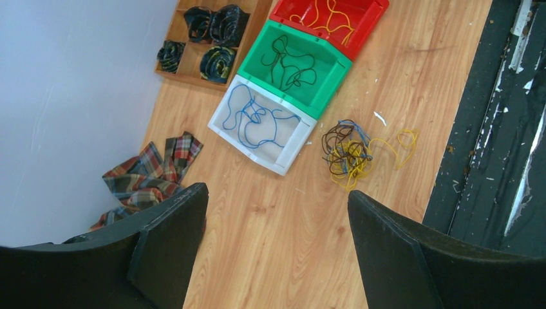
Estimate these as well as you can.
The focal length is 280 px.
Q: To get to the plaid cloth at column 143, row 180, does the red bin at column 340, row 20 need to travel up or down in the frame?
A: Down.
Q: The white bin at column 253, row 130: which way does the red bin at column 340, row 20 have to move to get there, right or left?
A: Left.
Q: Looking at this image, is the plaid cloth at column 143, row 180 placed to the right or the left of the white bin at column 253, row 130?
A: Left.
